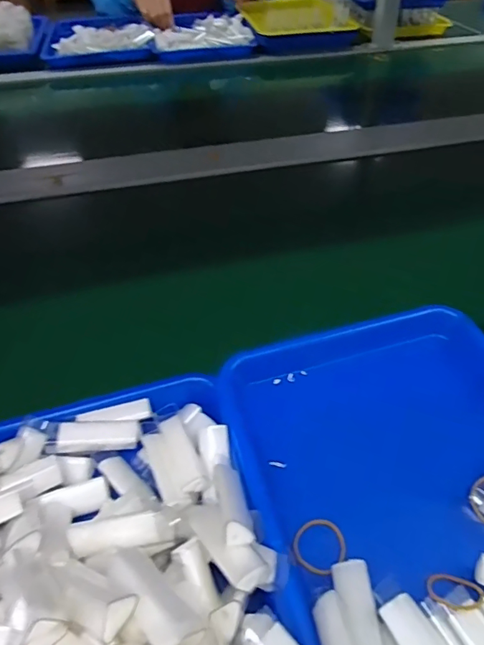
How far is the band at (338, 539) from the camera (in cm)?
31.4
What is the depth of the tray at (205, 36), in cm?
116.4
